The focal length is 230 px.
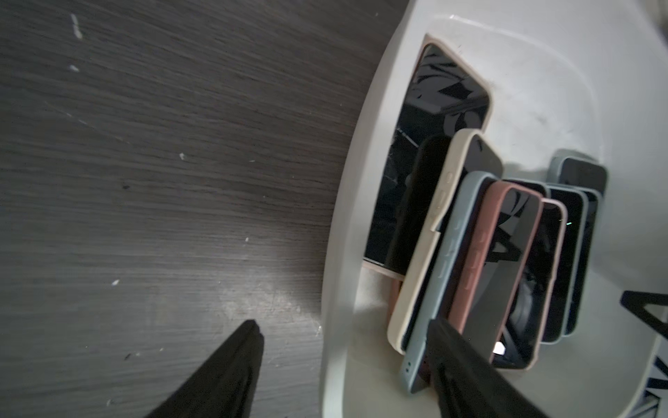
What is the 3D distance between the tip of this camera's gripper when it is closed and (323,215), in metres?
0.08

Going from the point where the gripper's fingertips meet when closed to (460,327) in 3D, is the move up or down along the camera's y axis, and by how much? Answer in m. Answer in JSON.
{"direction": "down", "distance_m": 0.025}

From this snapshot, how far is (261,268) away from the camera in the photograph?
0.15m

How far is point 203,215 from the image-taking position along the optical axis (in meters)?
0.14

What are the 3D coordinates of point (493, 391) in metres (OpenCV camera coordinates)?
(0.040, 0.046, 0.061)

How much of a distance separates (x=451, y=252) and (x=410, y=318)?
1.95 inches

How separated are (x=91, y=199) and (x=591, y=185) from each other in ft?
1.34

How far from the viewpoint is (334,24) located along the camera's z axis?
0.504 ft

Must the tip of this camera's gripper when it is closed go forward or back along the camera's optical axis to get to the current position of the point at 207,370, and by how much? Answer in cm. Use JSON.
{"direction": "back", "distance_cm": 2.8}

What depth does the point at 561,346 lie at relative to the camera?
0.24 metres

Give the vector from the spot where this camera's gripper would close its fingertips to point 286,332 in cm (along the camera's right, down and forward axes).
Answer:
(-3.8, 3.6, 7.0)

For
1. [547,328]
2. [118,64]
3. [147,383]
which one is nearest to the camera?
[118,64]

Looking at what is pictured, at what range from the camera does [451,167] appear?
0.15 meters

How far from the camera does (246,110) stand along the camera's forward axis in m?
0.14

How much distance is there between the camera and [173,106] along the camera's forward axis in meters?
0.13

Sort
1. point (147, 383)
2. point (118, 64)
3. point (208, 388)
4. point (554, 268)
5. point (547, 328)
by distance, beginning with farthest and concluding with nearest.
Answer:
1. point (547, 328)
2. point (554, 268)
3. point (147, 383)
4. point (118, 64)
5. point (208, 388)

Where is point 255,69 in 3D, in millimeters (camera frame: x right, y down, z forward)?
(-50, -74, 140)

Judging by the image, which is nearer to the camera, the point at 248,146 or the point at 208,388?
the point at 208,388

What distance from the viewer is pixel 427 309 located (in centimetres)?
15.0

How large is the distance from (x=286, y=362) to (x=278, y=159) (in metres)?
0.14

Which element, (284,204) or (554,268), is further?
(554,268)

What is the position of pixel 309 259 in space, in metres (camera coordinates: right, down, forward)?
(-0.021, 0.038, 0.166)

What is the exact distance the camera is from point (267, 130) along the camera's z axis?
146 millimetres

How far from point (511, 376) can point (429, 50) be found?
27.3 cm

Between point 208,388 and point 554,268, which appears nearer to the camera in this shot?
point 208,388

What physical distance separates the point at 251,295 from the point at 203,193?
6.8 centimetres

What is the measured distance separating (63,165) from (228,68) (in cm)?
9.2
